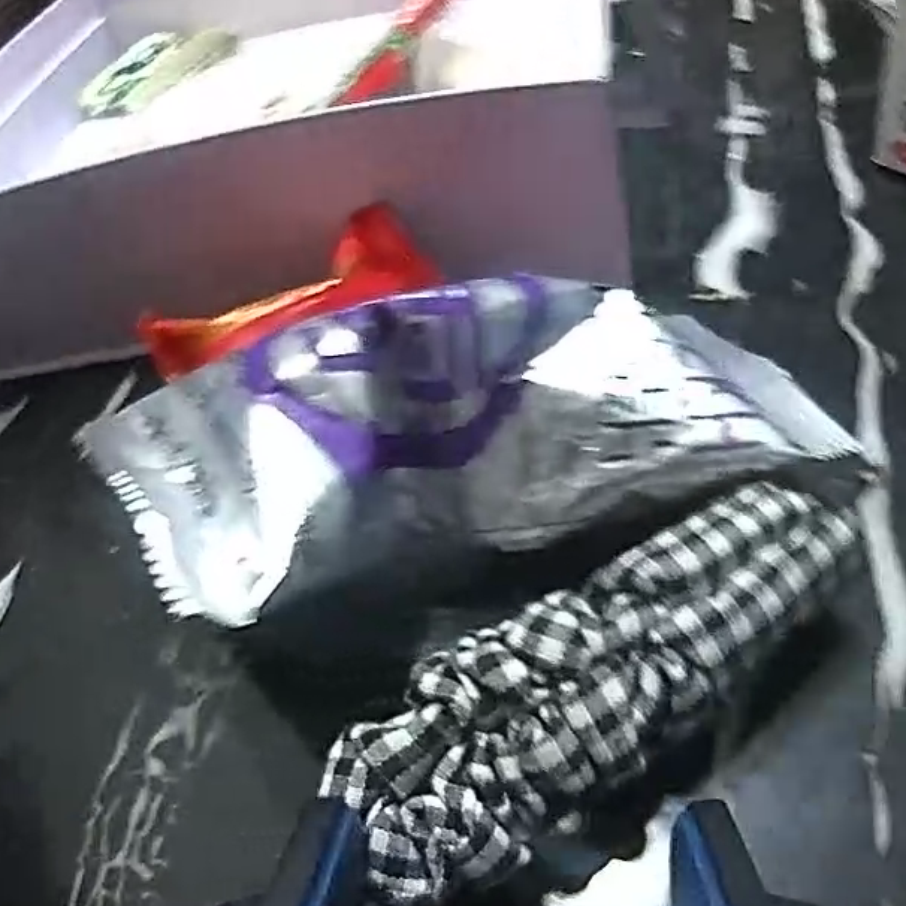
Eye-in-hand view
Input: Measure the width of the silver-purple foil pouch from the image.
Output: 1.7 inches
